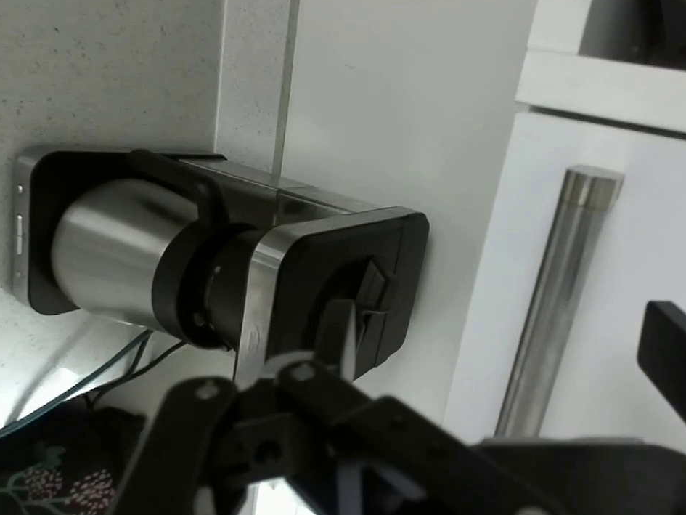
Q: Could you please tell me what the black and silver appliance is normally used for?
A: It is normally used for brewing coffee.
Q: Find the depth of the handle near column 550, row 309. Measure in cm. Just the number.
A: 18.1
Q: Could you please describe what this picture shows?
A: A sideways view shows a black and silver coffee maker with a metal carafe beside a white cabinet with a metal bar handle, with dark gripper parts in the foreground.
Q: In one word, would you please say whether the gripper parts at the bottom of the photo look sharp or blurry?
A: Blurry
